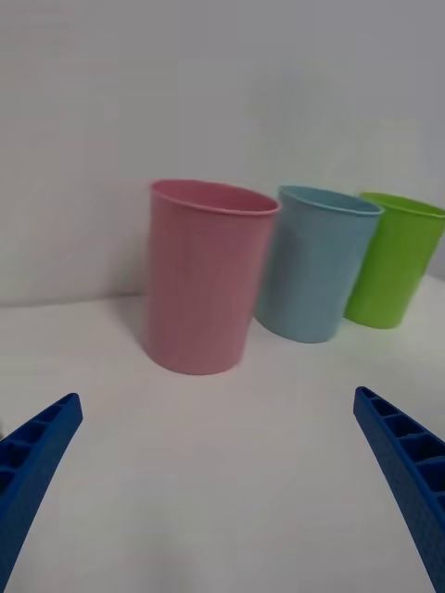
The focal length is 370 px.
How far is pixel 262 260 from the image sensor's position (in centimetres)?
45.3

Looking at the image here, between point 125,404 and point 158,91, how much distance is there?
42.5 cm

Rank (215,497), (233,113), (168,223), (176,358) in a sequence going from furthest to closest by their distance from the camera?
1. (233,113)
2. (176,358)
3. (168,223)
4. (215,497)

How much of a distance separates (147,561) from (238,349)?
0.279m

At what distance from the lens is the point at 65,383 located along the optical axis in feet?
1.418

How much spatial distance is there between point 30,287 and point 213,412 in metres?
0.341

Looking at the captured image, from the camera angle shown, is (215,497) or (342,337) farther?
(342,337)

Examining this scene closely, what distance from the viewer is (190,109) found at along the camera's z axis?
0.540 meters

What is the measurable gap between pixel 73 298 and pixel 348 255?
0.432 m

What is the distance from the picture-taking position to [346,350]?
595 mm

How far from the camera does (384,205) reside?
22.49 inches

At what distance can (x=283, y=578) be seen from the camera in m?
0.260

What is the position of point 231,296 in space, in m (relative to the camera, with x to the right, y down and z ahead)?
(0.012, -0.002, 0.430)

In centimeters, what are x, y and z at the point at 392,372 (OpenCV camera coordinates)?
(25.9, 11.1, 54.8)

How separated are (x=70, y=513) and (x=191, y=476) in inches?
4.09

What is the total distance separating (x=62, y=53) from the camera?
0.442 meters

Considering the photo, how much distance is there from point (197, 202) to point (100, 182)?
145 mm

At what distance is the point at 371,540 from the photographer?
0.294m

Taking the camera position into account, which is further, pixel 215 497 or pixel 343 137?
pixel 343 137

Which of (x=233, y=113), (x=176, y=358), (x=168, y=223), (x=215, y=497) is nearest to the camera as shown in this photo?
(x=215, y=497)

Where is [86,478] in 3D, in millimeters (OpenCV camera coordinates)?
(-120, 161, 322)

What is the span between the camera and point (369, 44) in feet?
2.025

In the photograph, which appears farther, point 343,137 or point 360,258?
point 343,137
